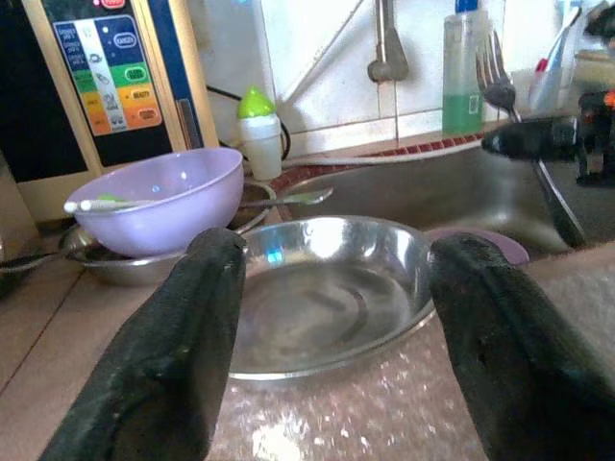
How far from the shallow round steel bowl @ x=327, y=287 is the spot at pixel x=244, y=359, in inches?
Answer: 3.0 inches
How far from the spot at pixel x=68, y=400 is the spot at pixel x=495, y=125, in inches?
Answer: 26.0 inches
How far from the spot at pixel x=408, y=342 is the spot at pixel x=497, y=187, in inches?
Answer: 18.2 inches
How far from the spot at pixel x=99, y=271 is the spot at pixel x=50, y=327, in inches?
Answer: 1.9 inches
